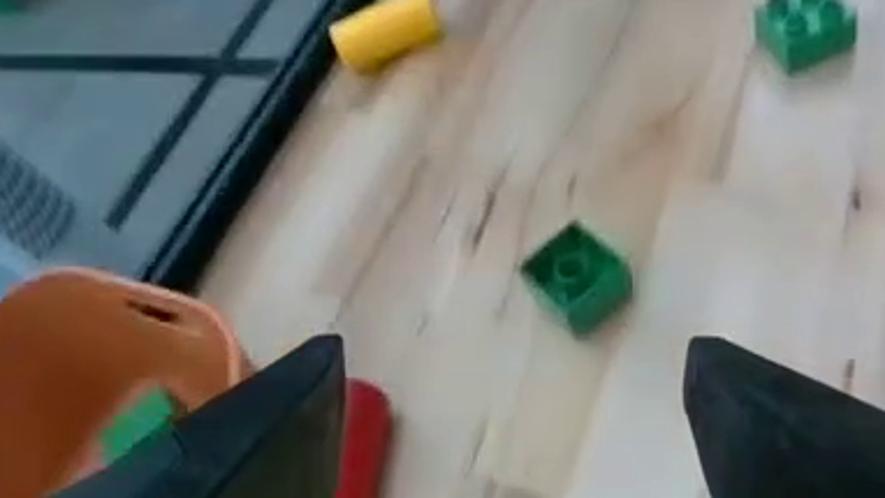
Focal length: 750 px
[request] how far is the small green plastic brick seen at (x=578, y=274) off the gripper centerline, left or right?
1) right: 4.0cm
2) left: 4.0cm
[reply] 1) right: 4.0cm
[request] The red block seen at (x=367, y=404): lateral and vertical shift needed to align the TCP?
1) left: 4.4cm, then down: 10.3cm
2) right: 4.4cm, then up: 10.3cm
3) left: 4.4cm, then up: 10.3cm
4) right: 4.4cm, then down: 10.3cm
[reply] 1) left: 4.4cm, then down: 10.3cm
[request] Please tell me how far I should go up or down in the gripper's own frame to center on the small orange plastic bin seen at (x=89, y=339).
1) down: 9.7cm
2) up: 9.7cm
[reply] 1) down: 9.7cm
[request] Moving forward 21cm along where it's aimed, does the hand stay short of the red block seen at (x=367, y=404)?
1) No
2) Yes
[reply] 1) No
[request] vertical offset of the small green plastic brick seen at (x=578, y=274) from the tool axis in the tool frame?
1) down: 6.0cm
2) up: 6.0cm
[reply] 1) down: 6.0cm
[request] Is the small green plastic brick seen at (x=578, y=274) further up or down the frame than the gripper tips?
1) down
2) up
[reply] 2) up
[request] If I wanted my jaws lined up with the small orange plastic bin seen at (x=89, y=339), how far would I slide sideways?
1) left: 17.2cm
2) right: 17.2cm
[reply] 1) left: 17.2cm
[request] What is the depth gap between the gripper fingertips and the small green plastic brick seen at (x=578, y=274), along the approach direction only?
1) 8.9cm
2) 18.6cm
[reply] 2) 18.6cm
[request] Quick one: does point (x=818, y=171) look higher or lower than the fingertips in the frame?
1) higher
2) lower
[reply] 1) higher
